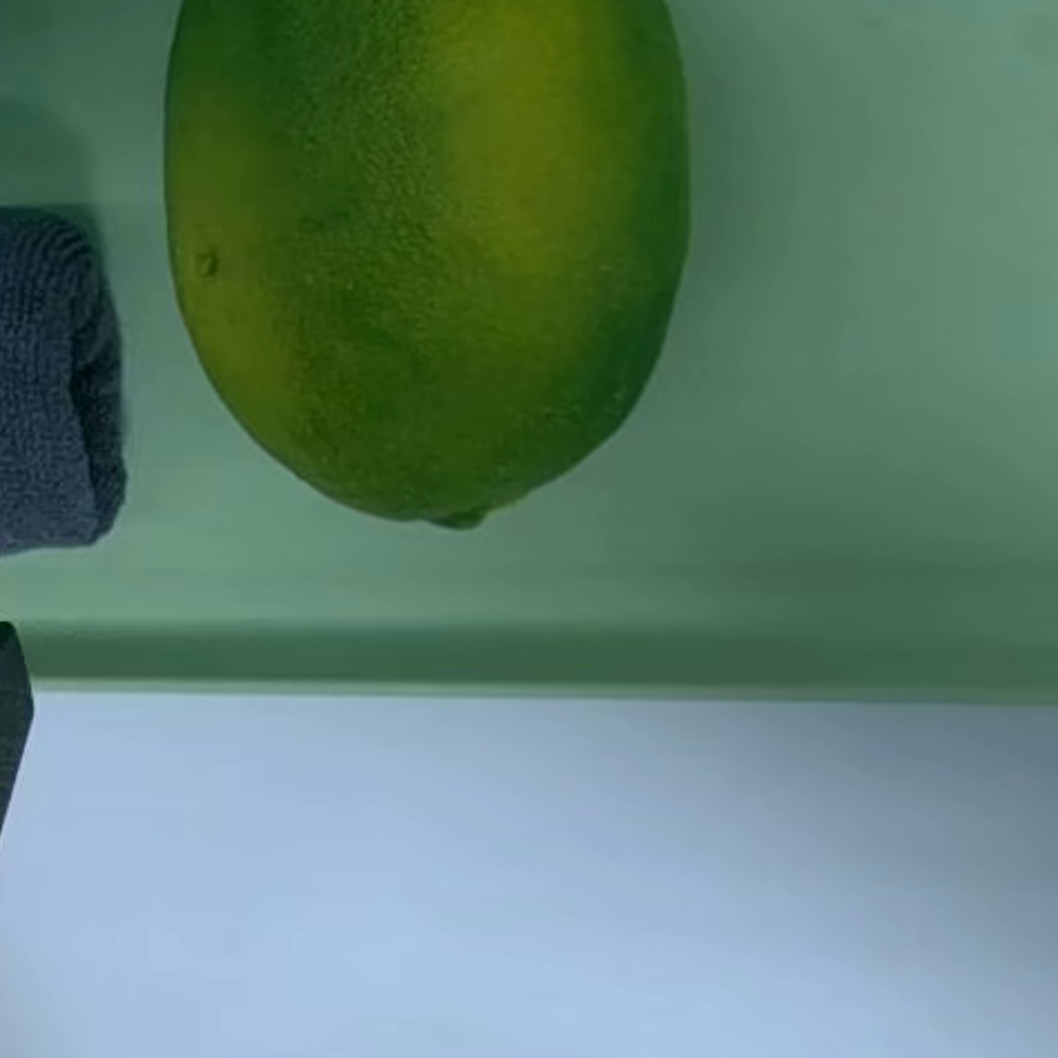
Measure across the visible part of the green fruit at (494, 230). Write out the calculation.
Physical span ≈ 6.2 cm
Endpoints: (168, 230), (689, 230)
Span in pixels = 689 − 168 = 521 px
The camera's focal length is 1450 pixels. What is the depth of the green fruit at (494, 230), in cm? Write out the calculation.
Distance from the camera = focal length × physical span / span in pixels = 1450 × 6.2 / 521 = 17.3 cm
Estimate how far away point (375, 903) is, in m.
0.285
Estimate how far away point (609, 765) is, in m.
0.257
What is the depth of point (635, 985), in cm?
27.9
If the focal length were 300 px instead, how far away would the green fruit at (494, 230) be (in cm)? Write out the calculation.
Distance from the camera = focal length × physical span / span in pixels = 300 × 6.2 / 521 = 3.6 cm
